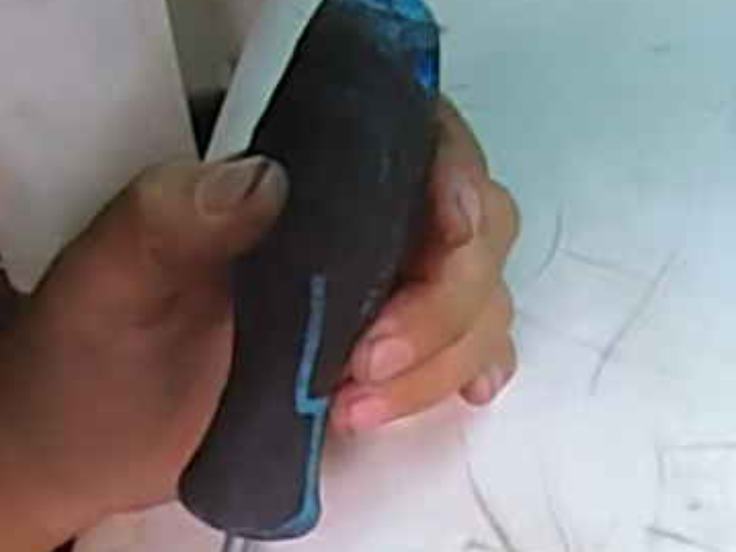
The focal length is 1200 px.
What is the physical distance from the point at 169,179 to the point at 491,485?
10.7 centimetres

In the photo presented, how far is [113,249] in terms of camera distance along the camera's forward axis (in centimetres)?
22.5

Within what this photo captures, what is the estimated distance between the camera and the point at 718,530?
0.833 feet

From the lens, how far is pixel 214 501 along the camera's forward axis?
247mm

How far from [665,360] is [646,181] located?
7.4cm

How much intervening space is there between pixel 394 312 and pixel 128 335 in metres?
0.051

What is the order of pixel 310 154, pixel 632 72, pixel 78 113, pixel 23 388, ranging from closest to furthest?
pixel 310 154 < pixel 23 388 < pixel 632 72 < pixel 78 113

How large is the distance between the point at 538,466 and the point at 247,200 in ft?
0.344

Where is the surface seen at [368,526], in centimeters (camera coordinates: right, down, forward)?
(0.0, 5.7, 27.6)

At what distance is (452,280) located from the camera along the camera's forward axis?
236mm

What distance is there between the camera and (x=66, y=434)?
0.263m

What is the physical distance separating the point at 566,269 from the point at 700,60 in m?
0.110

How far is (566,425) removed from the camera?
11.16 inches

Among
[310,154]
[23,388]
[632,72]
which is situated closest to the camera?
[310,154]

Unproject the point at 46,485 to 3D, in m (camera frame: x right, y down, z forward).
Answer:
(-0.073, 0.048, 0.280)

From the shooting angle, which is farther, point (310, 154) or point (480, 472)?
point (480, 472)

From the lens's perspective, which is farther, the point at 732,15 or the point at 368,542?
the point at 732,15

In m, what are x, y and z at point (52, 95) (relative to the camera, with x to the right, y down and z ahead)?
(-0.191, -0.110, 0.747)

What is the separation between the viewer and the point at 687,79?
0.380 meters

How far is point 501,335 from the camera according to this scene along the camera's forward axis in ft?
0.890

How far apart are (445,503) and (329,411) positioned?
4.4cm

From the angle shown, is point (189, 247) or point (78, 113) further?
point (78, 113)

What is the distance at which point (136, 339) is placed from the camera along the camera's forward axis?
238 mm
